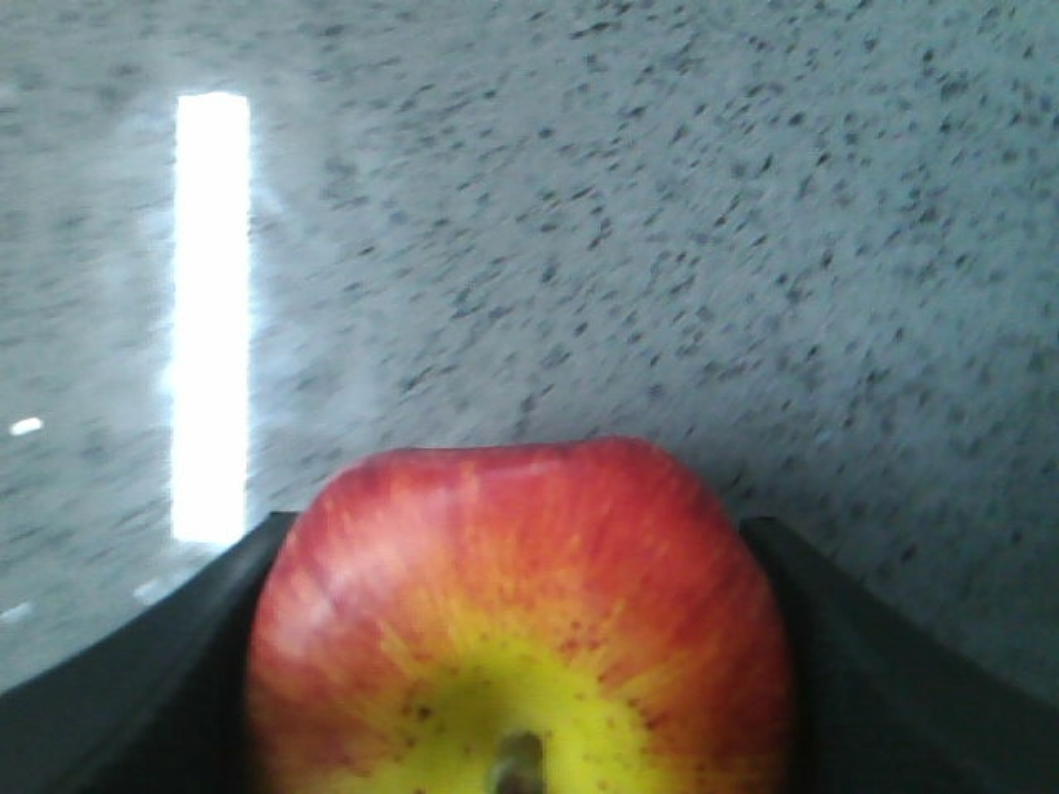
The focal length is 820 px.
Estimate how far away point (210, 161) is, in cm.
17.7
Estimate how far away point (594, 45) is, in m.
0.168
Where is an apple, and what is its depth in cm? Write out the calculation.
Location: (535, 619)
Edge pixels: (255, 616), (778, 616)
Span in pixels = 778 - 255 = 523 px
Physical span ≈ 5.8 cm
Depth = focal length * physical span / span in pixels = 820 * 5.8 / 523 = 9.1 cm
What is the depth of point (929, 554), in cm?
16.2
